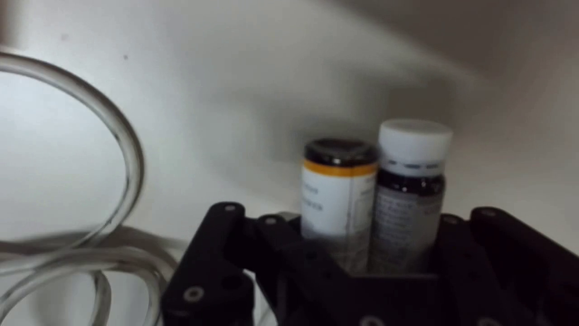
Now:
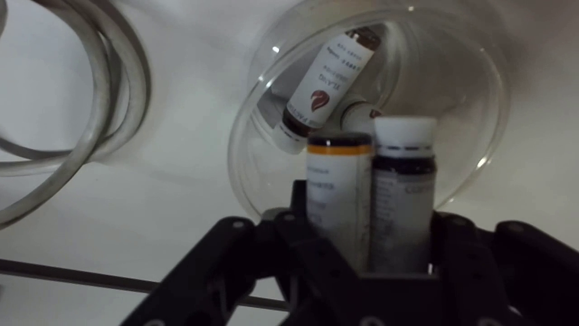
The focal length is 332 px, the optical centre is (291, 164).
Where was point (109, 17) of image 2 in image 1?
[160, 260]
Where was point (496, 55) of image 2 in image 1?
hidden
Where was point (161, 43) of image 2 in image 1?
hidden
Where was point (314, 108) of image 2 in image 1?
hidden
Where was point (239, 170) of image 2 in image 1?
out of view
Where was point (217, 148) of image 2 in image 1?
out of view
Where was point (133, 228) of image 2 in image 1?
out of view
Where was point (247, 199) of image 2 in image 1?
out of view
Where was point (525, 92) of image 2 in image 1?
hidden
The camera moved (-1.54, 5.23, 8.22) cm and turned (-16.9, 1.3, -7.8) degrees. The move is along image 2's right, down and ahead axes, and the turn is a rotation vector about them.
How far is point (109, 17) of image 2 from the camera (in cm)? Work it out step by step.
Same point in image 1: (160, 260)
Lens distortion: small
Corrected for the turn = (160, 260) rotated by (16.9, -1.3, 7.8) degrees = (151, 142)
Shift in y = 142 - 17 = 125 px
Pixels from centre = 142 - 164 = -22 px
Depth = (focal length * move down - pixels from centre * move ahead) / shift = (332 * 5.23 - (-22) * 8.22) / 125 = (1736.36 - (-180.84)) / 125 = 1917.2 / 125 = 15.3 cm
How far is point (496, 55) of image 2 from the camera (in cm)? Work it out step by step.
Same point in image 1: hidden, so can't triangulate
Estimated depth ~ 20.3 cm
